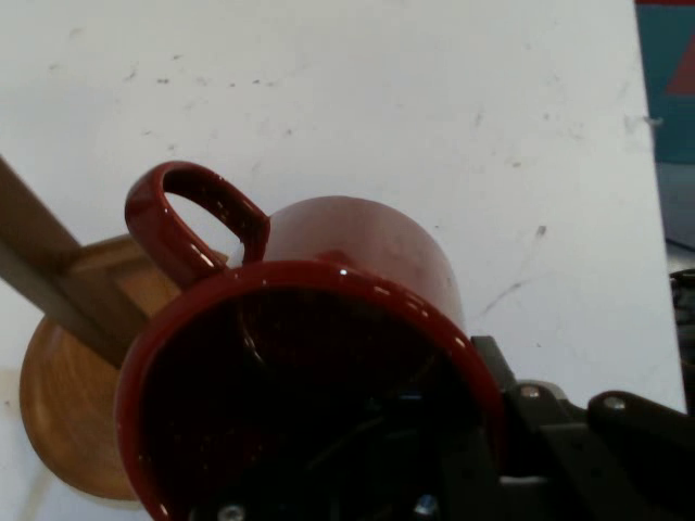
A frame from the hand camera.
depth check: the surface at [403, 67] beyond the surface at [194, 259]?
Yes.

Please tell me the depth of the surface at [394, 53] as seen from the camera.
47.1cm.

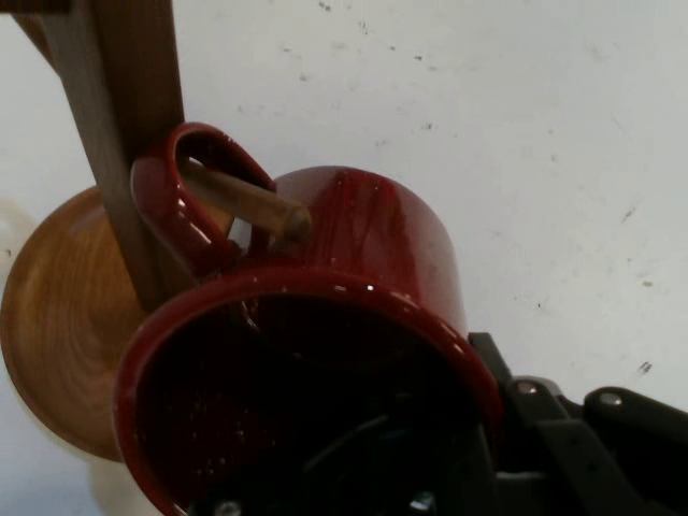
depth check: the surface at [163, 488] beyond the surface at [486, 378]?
Yes.

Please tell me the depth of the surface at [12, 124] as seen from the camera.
35.4cm.

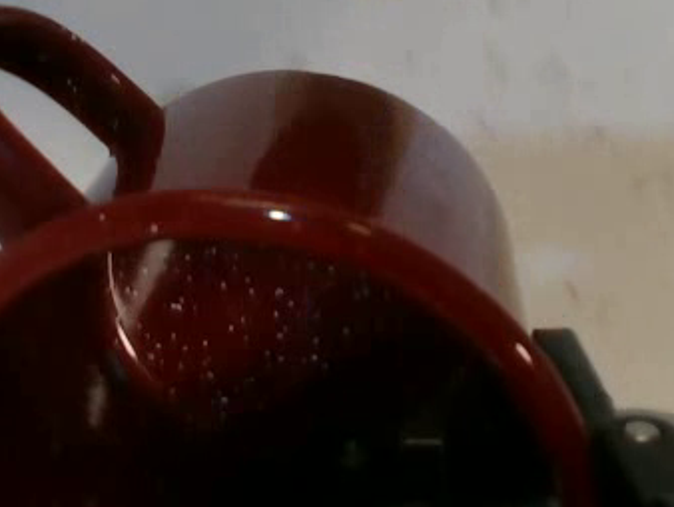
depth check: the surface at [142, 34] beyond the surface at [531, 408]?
Yes.

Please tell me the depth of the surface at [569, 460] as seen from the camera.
13.9cm.

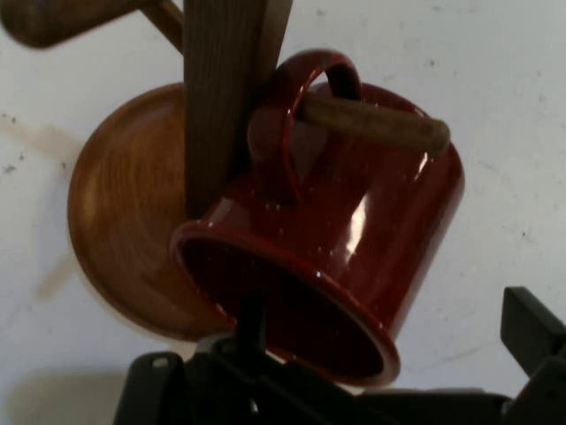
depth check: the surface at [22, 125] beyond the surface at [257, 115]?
Yes.

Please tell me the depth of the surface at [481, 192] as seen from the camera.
33.0cm.

